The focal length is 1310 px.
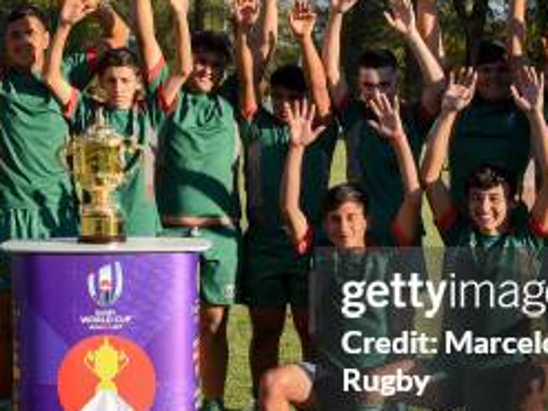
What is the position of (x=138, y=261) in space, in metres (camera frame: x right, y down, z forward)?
(-0.53, 0.22, 5.06)

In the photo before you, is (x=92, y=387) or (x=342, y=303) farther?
(x=342, y=303)

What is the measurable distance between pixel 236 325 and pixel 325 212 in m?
3.86

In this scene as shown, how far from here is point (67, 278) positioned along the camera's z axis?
16.6 feet

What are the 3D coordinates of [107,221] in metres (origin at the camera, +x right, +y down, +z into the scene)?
(-0.68, 0.06, 5.29)

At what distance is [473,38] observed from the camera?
53.6 metres

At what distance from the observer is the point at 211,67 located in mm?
6657

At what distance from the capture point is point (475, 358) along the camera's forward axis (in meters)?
5.81

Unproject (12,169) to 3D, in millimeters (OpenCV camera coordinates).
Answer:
(-1320, -179, 6526)

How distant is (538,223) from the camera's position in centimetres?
584

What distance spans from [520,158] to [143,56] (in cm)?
192

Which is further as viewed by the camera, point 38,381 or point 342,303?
point 342,303

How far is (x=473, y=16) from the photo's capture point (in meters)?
54.4

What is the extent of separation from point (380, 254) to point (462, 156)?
2.19 ft

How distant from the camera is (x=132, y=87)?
641 centimetres

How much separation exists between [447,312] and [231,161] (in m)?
1.48

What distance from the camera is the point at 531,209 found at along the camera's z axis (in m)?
5.98

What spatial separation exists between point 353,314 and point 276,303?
80 centimetres

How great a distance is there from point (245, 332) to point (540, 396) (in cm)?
410

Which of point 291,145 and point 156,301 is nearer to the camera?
point 156,301

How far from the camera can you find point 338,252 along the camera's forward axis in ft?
20.0
